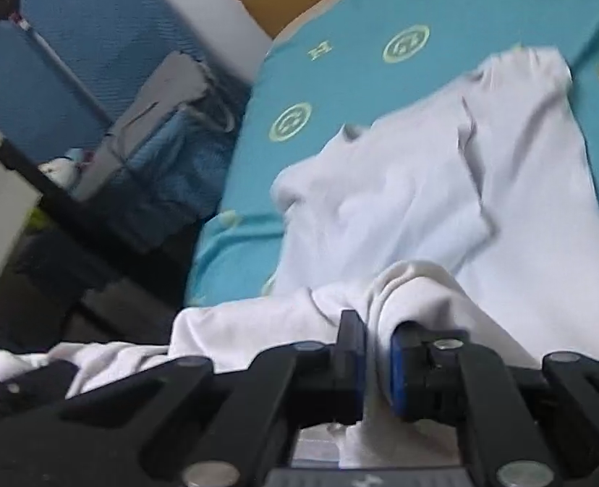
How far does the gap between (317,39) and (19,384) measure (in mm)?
826

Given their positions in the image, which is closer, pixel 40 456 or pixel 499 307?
pixel 40 456

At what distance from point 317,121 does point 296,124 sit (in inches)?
1.80

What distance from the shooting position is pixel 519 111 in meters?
0.42

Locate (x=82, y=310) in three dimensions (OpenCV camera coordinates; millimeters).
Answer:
(-668, 211, 1549)

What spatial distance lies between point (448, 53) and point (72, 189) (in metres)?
1.09

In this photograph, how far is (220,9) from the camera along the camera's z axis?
1321 millimetres

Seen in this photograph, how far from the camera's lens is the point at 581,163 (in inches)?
14.79

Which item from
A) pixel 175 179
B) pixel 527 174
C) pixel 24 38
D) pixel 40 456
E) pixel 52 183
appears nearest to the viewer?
pixel 40 456

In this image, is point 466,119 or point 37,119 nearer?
point 466,119

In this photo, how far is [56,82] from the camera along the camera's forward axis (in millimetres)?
1442

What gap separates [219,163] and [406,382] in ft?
3.69

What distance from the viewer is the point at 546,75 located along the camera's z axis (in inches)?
17.16

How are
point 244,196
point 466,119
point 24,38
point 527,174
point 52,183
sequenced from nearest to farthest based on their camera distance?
point 527,174, point 466,119, point 244,196, point 52,183, point 24,38

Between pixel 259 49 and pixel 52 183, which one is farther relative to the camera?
pixel 259 49

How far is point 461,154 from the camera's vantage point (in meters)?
0.44

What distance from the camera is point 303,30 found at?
982mm

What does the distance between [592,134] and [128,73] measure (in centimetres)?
131.5

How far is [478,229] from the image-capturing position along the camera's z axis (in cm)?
38.5

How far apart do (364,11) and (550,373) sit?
882 mm

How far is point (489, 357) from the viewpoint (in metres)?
0.09

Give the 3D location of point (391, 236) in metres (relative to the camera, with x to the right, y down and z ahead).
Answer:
(0.078, -0.006, 0.456)

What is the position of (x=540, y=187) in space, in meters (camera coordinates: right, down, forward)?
(0.181, -0.041, 0.375)
